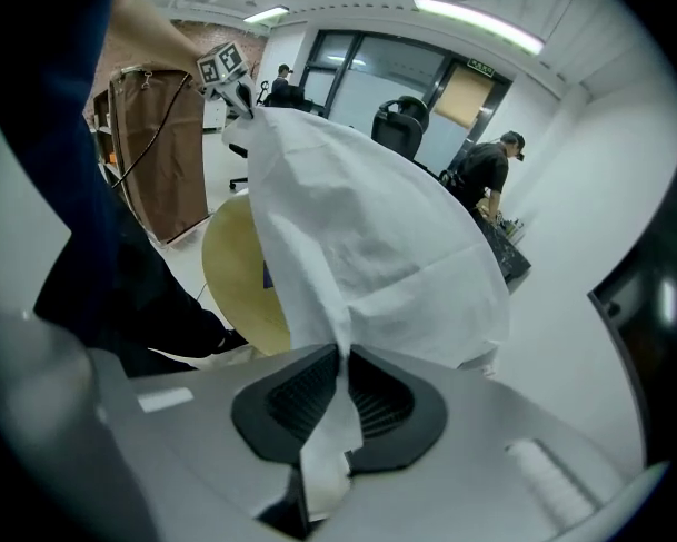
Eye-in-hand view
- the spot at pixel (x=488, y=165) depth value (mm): 843
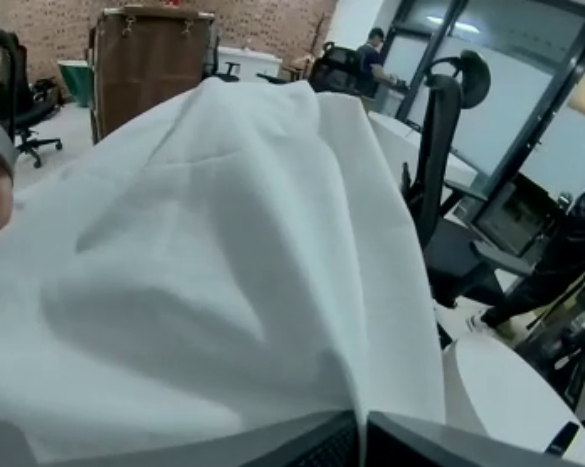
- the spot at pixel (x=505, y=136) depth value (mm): 1951
